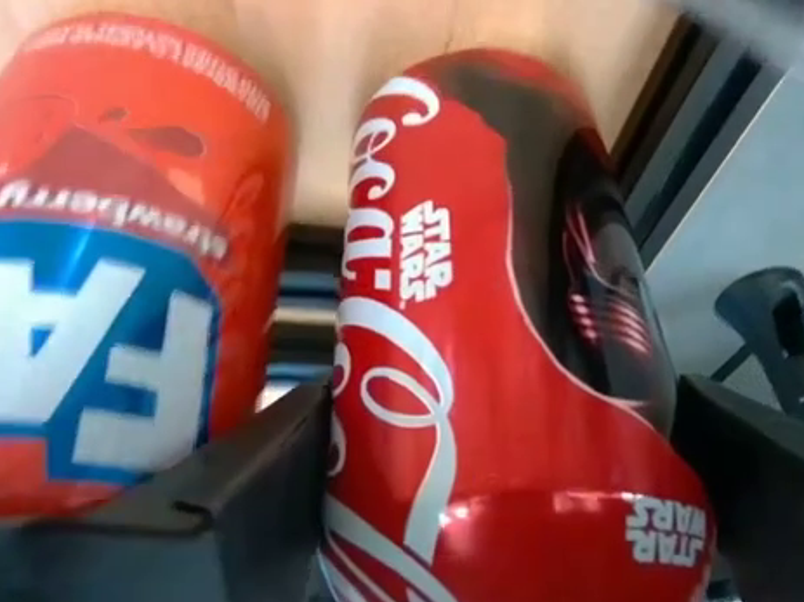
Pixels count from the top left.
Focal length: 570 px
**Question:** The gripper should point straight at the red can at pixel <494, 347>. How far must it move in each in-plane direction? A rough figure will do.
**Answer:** 4 mm left, 22 mm up.

